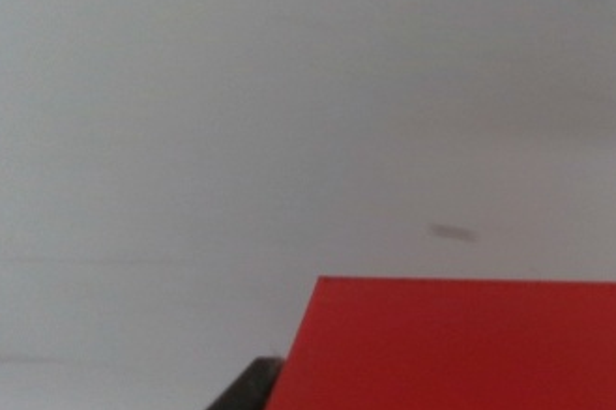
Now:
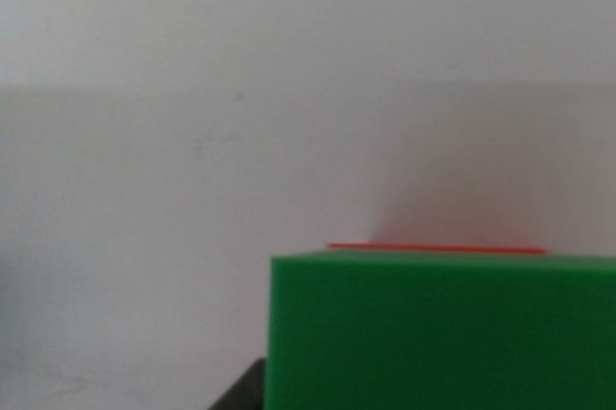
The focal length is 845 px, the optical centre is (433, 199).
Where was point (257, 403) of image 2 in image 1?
on the gripper
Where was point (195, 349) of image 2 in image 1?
out of view
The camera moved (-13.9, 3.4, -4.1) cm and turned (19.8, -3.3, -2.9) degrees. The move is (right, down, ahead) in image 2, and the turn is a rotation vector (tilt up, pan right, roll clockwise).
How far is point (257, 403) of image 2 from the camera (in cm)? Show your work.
Same point in image 1: it moves with the camera, so can't triangulate
Estimated depth ~ 10.1 cm
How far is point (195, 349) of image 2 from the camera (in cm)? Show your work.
Same point in image 1: out of view, so can't triangulate
Estimated depth ~ 24.4 cm
